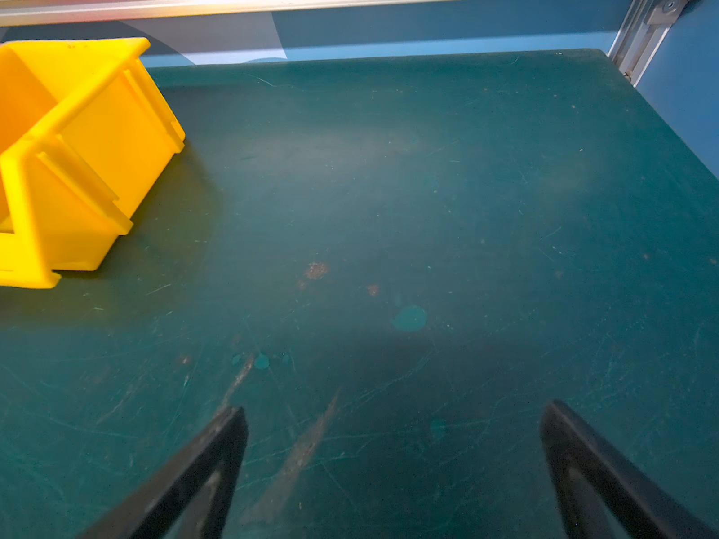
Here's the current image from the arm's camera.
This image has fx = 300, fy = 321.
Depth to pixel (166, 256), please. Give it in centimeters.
22.1
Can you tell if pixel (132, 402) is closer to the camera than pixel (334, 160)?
yes
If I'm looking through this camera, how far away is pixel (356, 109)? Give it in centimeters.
30.4
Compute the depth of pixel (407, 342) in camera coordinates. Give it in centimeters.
17.2
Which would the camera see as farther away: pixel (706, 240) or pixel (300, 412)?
pixel (706, 240)
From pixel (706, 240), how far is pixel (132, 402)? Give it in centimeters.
36.3
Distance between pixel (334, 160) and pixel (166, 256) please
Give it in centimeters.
14.4
